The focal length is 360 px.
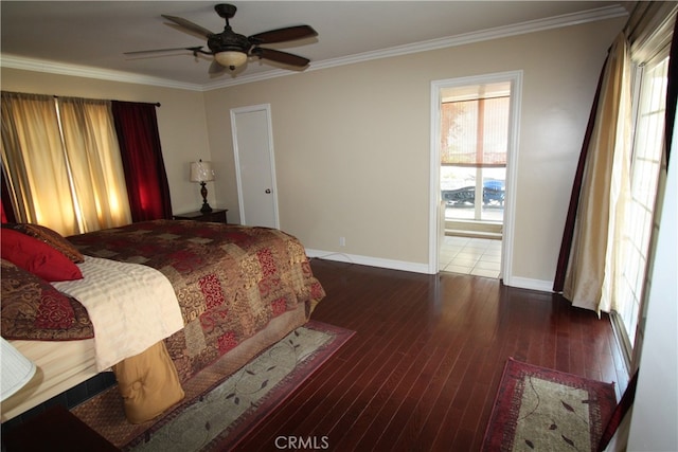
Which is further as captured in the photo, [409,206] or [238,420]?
[409,206]

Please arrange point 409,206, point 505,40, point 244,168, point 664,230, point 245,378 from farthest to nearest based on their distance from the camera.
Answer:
point 244,168 > point 409,206 > point 505,40 > point 245,378 > point 664,230

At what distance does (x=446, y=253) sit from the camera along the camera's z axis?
16.6 ft

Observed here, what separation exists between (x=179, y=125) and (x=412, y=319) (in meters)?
4.22

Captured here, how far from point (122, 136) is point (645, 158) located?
5.16m

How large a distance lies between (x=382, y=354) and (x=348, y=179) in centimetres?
246

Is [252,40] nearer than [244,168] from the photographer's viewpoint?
Yes

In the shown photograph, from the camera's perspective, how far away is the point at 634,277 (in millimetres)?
2475

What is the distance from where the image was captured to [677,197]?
107cm

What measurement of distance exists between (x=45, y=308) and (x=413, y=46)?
12.2ft

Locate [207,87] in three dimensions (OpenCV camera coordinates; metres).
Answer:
(-1.95, -2.05, 5.28)

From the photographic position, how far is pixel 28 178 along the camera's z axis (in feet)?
11.9

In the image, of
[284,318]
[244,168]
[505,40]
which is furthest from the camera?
[244,168]

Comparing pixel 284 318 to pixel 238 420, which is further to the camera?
pixel 284 318

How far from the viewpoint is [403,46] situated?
3746mm

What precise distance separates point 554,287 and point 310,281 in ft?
7.54

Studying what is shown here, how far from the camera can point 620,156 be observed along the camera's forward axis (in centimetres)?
262

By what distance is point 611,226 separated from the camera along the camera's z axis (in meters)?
2.74

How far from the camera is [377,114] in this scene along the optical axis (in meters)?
4.11

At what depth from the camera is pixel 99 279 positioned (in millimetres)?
1909

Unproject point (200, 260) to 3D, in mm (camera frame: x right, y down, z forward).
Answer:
(-894, 226, 2311)

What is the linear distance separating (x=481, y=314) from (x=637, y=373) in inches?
63.5

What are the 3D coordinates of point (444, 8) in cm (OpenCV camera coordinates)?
(83, -170, 280)
